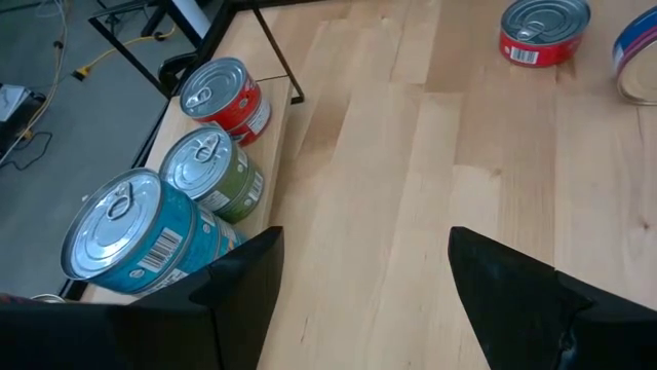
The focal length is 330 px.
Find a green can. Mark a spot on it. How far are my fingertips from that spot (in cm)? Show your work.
Where the fingertips would meet: pixel (362, 245), depth: about 11.0 cm
Green can: pixel (208, 168), depth: about 31.3 cm
Ahead = object depth - fingertip depth = 31.3 - 11.0 = 20.3 cm
Right of the fingertips: about -12.6 cm
Down from the fingertips: about -3.7 cm
Straight-line distance = sqrt(ahead^2 + right^2 + down^2) = sqrt(20.3^2 + (-12.6)^2 + (-3.7)^2) = 24.2 cm
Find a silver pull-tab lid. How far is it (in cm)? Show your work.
Location: (201, 97)
Edge pixels: (187, 106), (211, 89)
Span in the image = sqrt((211 - 187)^2 + (106 - 89)^2) = 29 px
Actual span: about 3.2 cm
Depth = focal length * actual span / span in the image = 330 * 3.2 / 29 = 36.4 cm
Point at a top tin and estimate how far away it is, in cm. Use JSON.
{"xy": [541, 22], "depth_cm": 36.9}
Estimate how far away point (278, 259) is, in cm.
10.4
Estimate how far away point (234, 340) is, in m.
0.07
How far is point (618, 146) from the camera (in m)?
0.31
